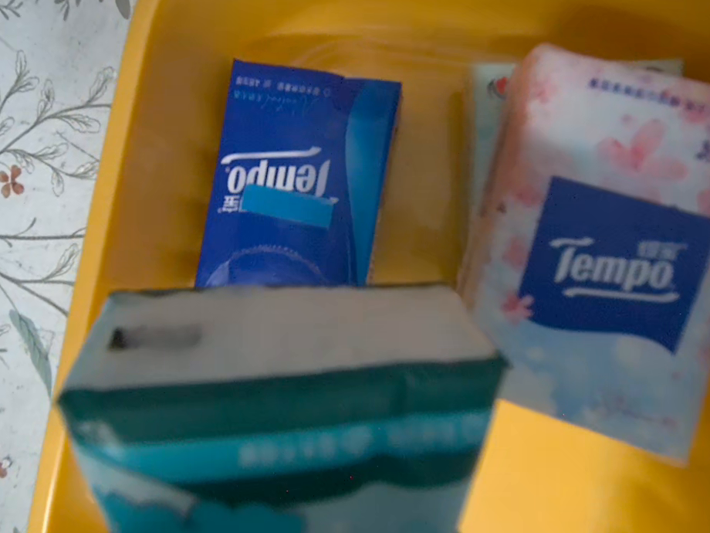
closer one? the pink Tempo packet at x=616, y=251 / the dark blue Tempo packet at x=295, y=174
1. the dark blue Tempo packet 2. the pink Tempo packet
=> 2
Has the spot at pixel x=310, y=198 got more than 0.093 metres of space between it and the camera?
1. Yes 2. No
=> 1
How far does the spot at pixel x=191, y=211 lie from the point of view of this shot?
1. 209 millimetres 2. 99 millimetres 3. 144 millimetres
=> 3
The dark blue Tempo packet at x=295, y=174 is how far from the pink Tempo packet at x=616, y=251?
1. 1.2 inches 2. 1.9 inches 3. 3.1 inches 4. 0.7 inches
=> 3
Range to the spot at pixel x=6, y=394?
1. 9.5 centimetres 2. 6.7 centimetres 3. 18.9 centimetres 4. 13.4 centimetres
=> 3
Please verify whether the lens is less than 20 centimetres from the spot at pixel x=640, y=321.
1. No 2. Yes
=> 2
